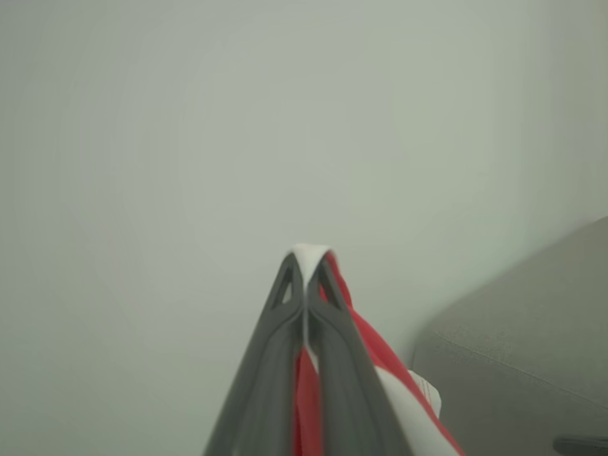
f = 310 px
the surface at 436,242 depth (from camera):
27.6 inches
the surface at 19,348 observed depth:
15.2 inches
the surface at 393,244 range from camera:
25.5 inches
distance the surface at 451,351 to the surface at 70,281:
24.9 inches
depth at the surface at 451,351:
22.7 inches
camera-to-surface at 70,281 distance:
16.0 inches
the surface at 192,132 distance to camera:
17.8 inches
camera range to the surface at 460,308:
25.8 inches
